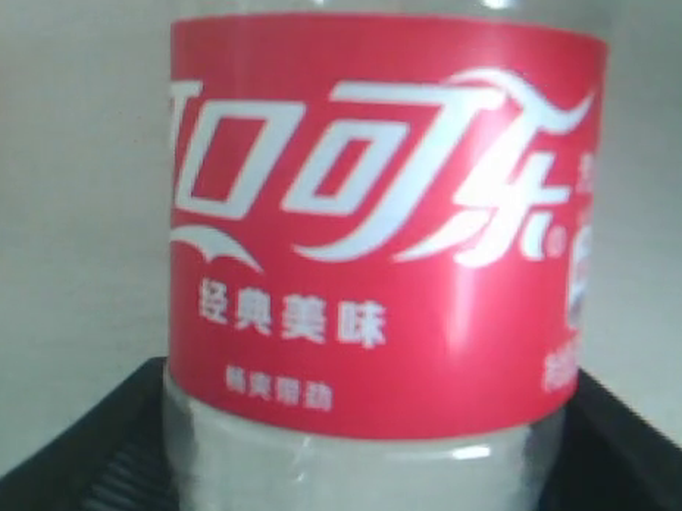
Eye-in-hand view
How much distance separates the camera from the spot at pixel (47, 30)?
14.5 cm
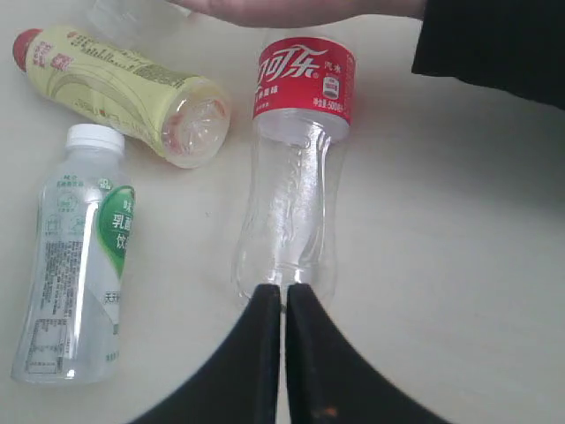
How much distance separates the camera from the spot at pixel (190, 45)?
37.1 cm
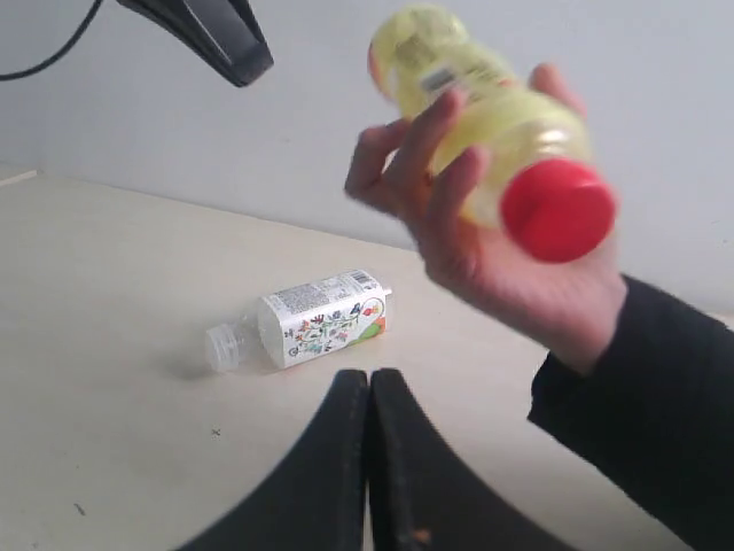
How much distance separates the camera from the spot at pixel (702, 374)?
23.9 cm
